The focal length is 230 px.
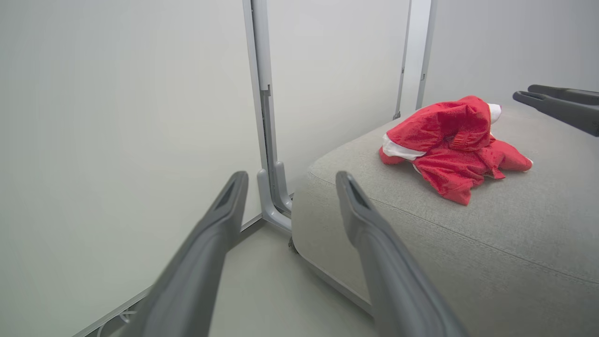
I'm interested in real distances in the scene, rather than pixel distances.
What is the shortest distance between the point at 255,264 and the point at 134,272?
31.9 cm

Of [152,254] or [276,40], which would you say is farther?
[276,40]

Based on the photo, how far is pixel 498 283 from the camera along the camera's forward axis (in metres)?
0.28

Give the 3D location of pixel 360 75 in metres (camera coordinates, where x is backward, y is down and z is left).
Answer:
(-1.052, -0.400, -0.281)

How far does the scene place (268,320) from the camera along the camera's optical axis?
1.799 feet

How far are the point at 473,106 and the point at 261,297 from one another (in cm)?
63.6

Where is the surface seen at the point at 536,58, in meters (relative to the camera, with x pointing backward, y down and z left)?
(-0.893, -0.427, -0.980)

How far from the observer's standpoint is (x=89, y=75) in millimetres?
385

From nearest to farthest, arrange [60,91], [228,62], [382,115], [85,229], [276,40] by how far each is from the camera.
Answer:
[60,91], [85,229], [228,62], [276,40], [382,115]

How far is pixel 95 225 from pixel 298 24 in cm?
74.2

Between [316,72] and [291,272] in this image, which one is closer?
[291,272]

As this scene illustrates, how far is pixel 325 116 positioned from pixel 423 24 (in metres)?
0.77

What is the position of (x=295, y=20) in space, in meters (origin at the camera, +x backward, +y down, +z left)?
(-0.697, -0.435, 0.010)

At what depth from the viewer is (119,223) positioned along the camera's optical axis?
477mm

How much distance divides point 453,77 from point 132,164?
4.532ft

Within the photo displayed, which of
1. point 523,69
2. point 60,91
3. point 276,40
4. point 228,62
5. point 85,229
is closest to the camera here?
point 60,91

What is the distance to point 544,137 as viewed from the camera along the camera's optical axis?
0.55 m

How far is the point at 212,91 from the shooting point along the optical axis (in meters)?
0.56

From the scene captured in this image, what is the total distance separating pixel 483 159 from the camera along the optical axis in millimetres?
359

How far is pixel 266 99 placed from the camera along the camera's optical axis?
0.70m

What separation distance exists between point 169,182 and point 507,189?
0.67 m

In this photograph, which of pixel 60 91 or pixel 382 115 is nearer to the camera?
pixel 60 91

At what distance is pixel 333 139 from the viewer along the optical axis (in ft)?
3.41
